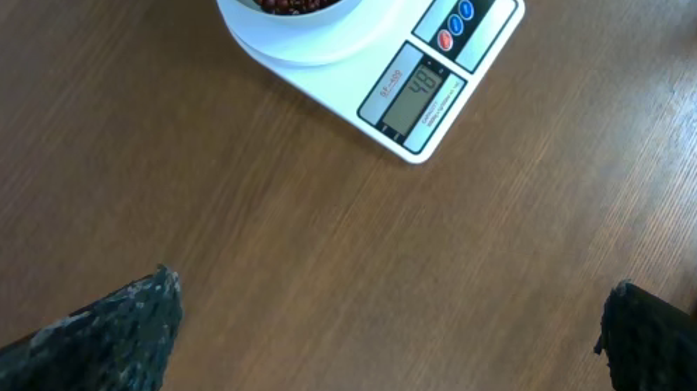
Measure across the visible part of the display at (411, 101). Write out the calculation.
Physical span ≈ 5.0 cm
Endpoints: (393, 128), (431, 72)
Span in pixels = sqrt((431 - 393)^2 + (128 - 72)^2) = 68 px
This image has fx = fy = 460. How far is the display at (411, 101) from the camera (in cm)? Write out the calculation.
Depth = focal length * physical span / span in pixels = 460 * 5.0 / 68 = 33.8 cm
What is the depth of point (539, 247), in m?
0.334
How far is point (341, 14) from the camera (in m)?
0.305
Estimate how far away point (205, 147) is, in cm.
35.8
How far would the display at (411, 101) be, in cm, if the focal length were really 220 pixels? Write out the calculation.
Depth = focal length * physical span / span in pixels = 220 * 5.0 / 68 = 16.2 cm
